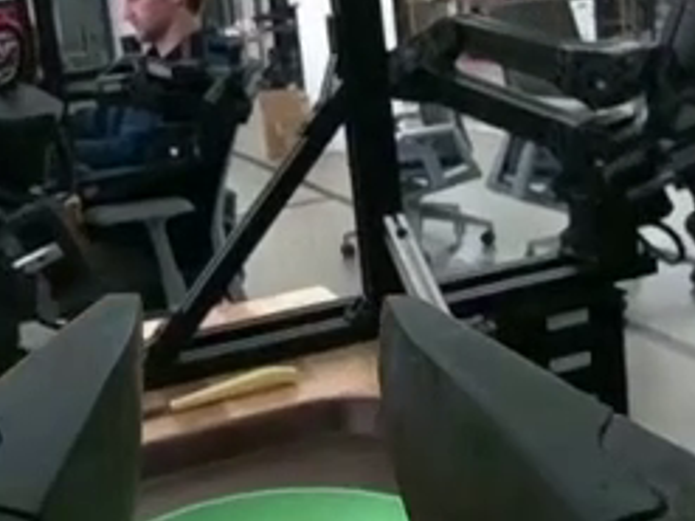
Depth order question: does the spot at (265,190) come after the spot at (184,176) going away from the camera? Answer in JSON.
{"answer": false}
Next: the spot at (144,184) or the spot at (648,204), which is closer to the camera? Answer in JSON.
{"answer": "spot at (648,204)"}
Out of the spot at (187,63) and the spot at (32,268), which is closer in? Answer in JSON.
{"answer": "spot at (32,268)"}
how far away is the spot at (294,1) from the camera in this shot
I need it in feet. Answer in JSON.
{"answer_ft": 15.9}
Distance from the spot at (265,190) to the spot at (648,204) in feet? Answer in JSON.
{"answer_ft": 1.3}
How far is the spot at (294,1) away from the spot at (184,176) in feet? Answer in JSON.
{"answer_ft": 10.3}
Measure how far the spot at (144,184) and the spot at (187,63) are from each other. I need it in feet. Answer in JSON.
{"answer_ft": 0.9}
